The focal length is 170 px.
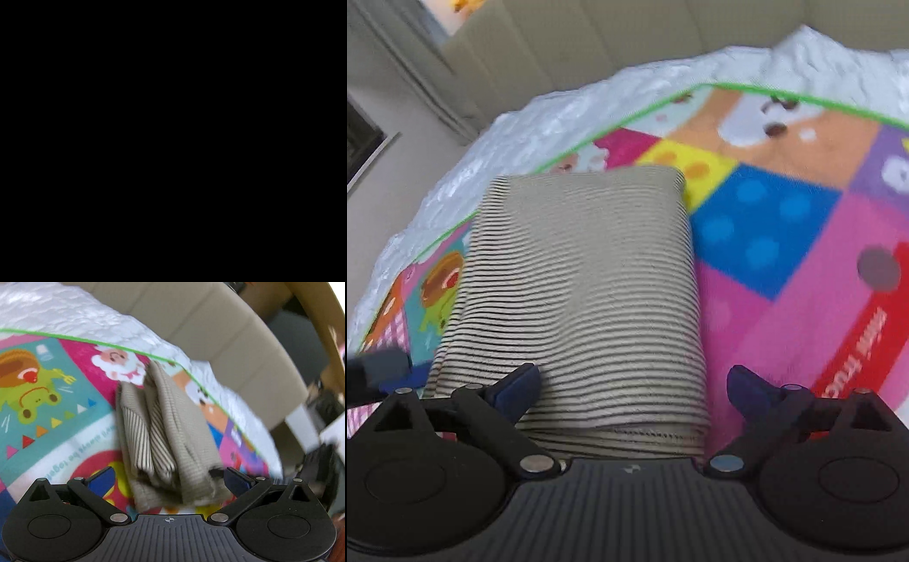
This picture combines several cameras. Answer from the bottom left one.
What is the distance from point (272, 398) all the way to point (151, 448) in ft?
2.407

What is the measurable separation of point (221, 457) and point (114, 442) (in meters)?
0.227

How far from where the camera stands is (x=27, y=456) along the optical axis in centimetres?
12.3

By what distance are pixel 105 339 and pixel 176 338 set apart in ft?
1.006

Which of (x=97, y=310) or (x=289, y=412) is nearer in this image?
(x=97, y=310)

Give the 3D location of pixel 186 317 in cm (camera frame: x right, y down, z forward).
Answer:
(5.0, -36.8, 52.4)

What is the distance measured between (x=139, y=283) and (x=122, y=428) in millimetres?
544

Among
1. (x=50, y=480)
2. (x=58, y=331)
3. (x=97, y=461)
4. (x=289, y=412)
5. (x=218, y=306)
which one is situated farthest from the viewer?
(x=289, y=412)

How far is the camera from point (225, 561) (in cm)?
3.6

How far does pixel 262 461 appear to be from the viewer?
49.5cm

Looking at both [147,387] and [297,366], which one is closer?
[147,387]

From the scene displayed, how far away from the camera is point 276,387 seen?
26.21 inches

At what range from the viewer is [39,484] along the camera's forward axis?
0.227 ft

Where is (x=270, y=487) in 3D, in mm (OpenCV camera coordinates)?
(55, 36, 78)

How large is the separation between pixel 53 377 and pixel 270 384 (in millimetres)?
769

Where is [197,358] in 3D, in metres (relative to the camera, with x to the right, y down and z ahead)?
(0.097, -0.241, 0.618)

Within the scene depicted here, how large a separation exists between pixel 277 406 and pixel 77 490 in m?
0.870

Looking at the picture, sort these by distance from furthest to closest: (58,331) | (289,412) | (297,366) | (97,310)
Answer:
(297,366) > (289,412) > (97,310) > (58,331)

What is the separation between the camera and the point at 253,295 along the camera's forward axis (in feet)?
2.518

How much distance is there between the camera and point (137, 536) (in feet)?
0.157

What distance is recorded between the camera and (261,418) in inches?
30.48

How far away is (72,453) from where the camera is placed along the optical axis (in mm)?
164
